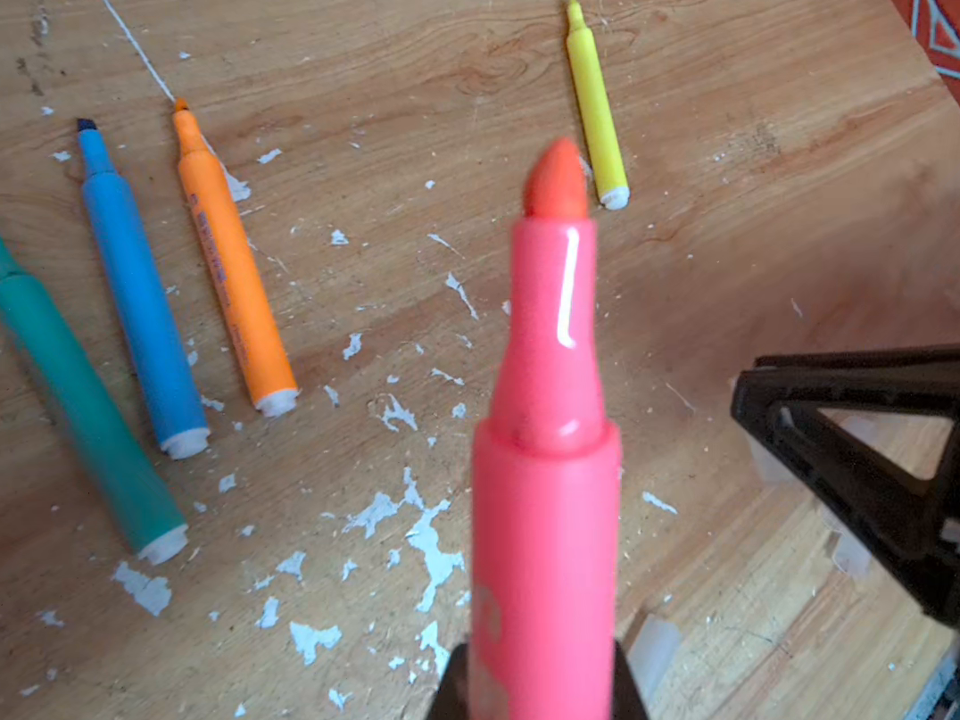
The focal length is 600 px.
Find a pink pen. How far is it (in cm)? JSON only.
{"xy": [546, 446], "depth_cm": 5.6}
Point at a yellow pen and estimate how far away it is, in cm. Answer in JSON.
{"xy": [582, 45], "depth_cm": 32.9}
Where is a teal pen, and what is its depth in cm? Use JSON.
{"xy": [147, 513], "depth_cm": 19.0}
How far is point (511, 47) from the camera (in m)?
0.32
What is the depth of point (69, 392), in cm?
19.1
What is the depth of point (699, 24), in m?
0.39
